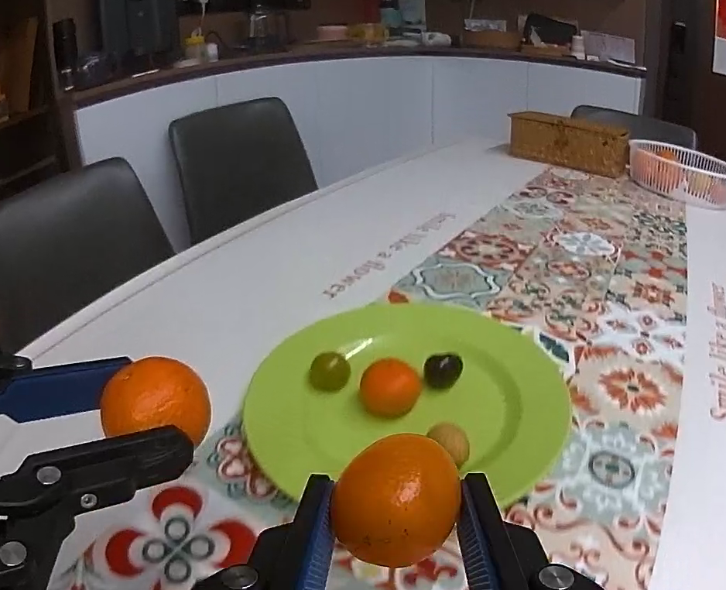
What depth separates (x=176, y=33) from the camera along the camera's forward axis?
4.274ft

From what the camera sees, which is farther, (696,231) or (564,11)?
(564,11)

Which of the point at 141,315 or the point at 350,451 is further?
the point at 141,315

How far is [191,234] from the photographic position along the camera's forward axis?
3.489 feet

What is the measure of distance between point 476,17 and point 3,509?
2.427 metres

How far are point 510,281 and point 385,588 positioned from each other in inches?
13.79

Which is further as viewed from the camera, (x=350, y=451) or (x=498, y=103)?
(x=498, y=103)

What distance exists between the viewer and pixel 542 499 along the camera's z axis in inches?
9.75

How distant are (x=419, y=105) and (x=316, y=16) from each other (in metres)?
0.627

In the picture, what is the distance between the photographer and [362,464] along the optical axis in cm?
10.6

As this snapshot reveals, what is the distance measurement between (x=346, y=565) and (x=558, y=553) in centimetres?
11.6

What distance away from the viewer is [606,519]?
227 mm

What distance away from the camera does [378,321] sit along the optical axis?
0.394 meters

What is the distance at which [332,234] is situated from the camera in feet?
2.040

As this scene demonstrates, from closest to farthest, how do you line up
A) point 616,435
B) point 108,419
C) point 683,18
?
1. point 108,419
2. point 616,435
3. point 683,18

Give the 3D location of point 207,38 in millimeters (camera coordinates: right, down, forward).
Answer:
(-553, -920, 1455)

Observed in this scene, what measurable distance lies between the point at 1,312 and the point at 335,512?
0.876 m

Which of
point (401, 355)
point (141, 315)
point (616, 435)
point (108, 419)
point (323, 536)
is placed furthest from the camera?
point (141, 315)

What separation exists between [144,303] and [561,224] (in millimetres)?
549

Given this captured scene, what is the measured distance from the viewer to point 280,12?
5.143 feet

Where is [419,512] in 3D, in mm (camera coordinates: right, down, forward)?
(12, 46, 94)

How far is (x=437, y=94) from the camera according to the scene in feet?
6.566

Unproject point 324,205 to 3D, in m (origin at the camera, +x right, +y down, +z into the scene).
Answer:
(-0.060, -0.139, 0.733)
